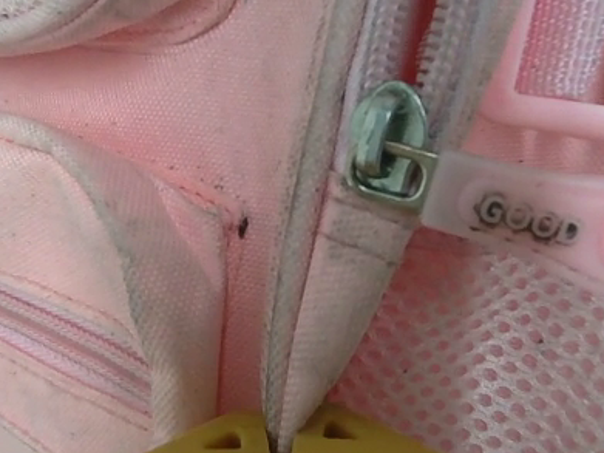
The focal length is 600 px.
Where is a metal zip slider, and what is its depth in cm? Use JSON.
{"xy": [393, 166], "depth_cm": 7.5}
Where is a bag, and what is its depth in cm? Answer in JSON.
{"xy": [173, 138], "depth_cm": 10.7}
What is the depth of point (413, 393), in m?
0.09
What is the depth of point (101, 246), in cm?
10.2
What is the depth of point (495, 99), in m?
0.08
